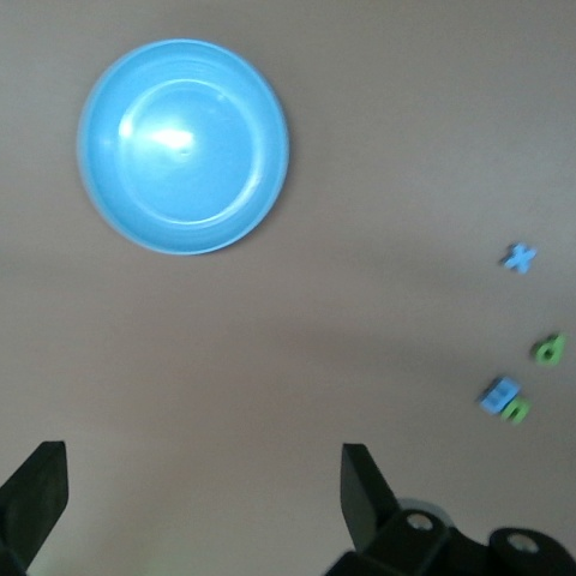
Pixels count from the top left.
### The blue plate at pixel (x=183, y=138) — how much sideways and how much up or down to line up? Give it in mm. Return JSON. Count right and down as positive.
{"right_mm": -40, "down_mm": -189}

### Approach-axis distance from fingertips to the blue plate, please. Give it in mm. Return JSON.
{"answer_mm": 314}

